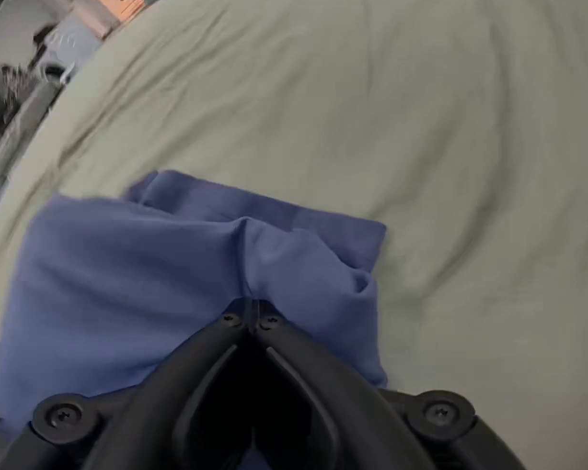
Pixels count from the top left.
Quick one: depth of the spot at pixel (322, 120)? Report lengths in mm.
Depth: 138 mm.
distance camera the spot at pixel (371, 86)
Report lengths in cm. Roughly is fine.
Depth: 13 cm.
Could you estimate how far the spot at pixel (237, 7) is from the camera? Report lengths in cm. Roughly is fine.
It's roughly 26 cm from the lens.
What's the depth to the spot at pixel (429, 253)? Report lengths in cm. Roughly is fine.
About 10 cm from the camera.
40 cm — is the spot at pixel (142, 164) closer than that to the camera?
Yes
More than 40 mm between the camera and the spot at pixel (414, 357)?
Yes
